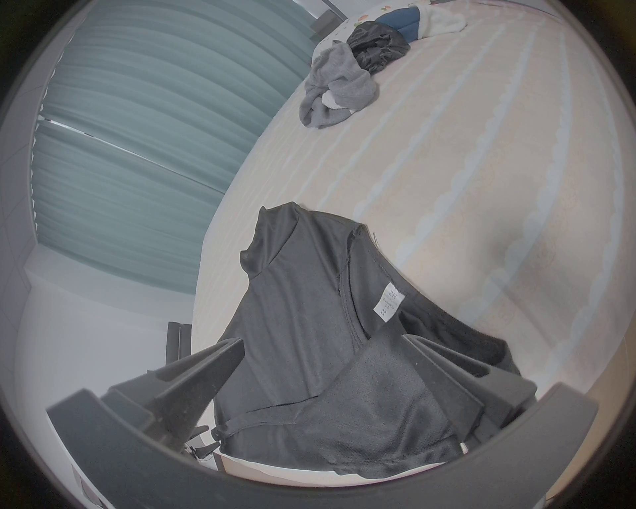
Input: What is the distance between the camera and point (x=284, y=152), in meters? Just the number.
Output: 0.468
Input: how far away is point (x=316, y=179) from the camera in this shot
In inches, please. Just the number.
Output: 11.5
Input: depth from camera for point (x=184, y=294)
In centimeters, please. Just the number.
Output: 209.5
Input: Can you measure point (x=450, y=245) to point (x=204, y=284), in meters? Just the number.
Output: 0.993
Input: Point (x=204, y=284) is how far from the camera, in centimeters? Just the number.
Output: 79.8
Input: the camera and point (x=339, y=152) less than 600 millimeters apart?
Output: Yes
